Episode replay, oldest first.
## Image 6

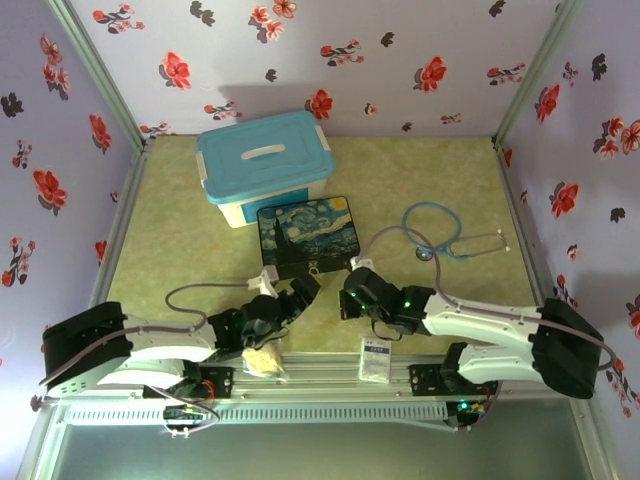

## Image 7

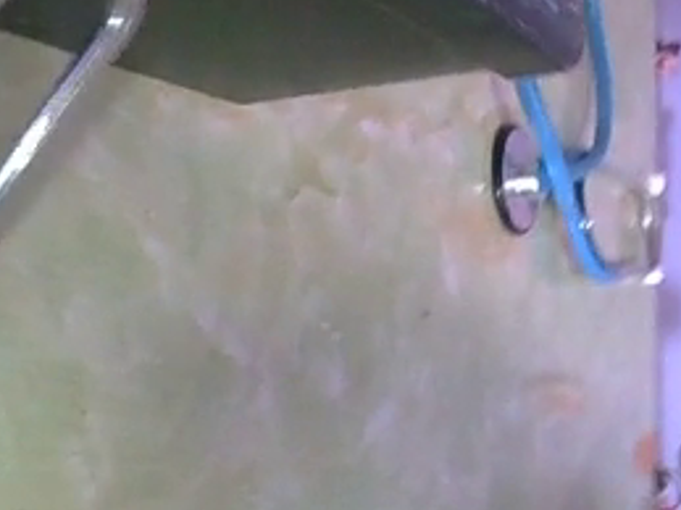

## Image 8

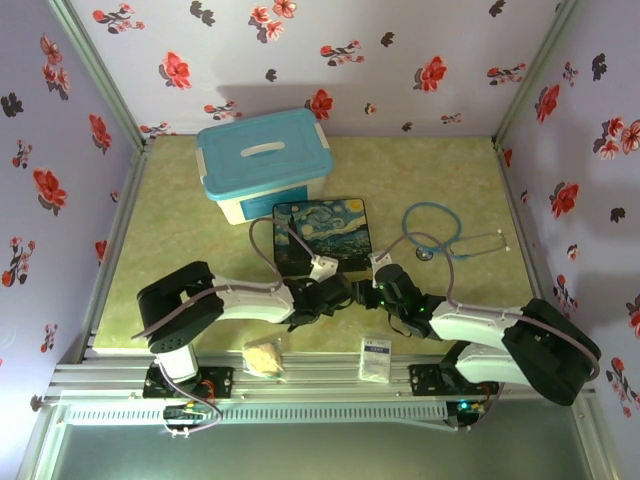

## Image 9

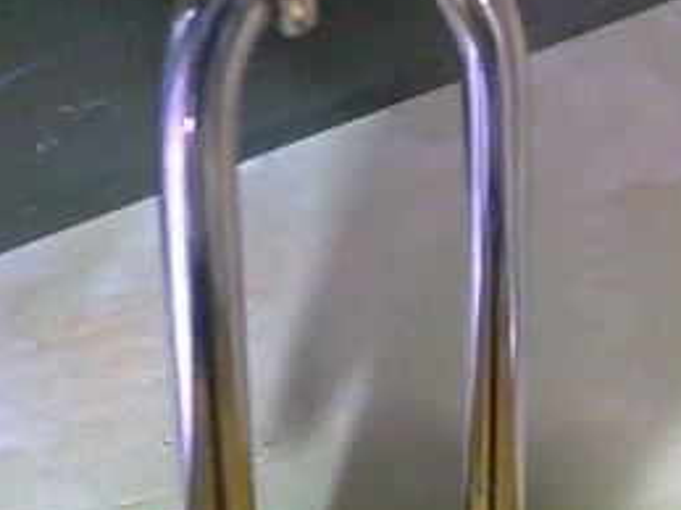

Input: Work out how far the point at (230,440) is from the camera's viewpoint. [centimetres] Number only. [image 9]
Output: 7.0
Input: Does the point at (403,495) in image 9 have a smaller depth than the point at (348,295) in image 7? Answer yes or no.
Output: Yes
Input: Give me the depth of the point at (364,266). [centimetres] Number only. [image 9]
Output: 10.8
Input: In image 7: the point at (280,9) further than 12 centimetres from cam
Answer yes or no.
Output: Yes
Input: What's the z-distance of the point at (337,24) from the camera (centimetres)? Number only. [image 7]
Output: 18.2
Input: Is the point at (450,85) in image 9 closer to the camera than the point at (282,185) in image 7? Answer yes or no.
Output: Yes
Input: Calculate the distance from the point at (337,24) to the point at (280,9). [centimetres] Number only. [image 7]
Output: 1.3
